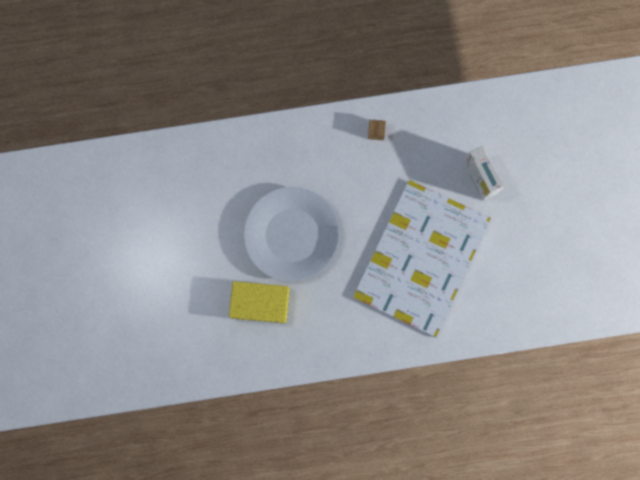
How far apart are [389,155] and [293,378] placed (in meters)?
0.450

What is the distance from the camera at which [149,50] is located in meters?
2.158

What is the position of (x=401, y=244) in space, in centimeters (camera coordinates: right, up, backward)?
(14.9, -0.8, -139.1)

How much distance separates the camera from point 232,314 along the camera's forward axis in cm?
135.5

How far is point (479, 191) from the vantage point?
140.3cm

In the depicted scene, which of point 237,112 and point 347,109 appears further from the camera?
point 237,112

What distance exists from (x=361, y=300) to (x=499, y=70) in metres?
1.048

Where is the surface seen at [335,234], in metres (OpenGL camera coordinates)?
(0.028, 0.010, -1.387)

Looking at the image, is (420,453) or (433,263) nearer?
(433,263)

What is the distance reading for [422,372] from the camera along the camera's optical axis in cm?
200.9

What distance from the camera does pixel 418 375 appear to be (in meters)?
2.008

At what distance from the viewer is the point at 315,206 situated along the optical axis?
4.599 feet

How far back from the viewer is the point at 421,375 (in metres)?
2.008

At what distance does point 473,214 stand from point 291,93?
2.942 feet

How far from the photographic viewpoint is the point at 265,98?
2131 mm

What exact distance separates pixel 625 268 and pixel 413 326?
40.3 cm

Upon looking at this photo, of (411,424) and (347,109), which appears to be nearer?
(347,109)
